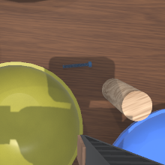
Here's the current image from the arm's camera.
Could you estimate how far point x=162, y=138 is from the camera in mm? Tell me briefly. Approximately 304 mm.
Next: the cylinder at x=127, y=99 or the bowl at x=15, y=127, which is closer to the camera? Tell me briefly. Looks like the cylinder.
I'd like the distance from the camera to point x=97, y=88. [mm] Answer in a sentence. It's 286 mm away.
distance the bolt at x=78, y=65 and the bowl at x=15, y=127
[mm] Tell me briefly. Around 98 mm.
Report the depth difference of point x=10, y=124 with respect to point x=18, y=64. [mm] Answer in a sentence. Point x=10, y=124 is 52 mm farther back.
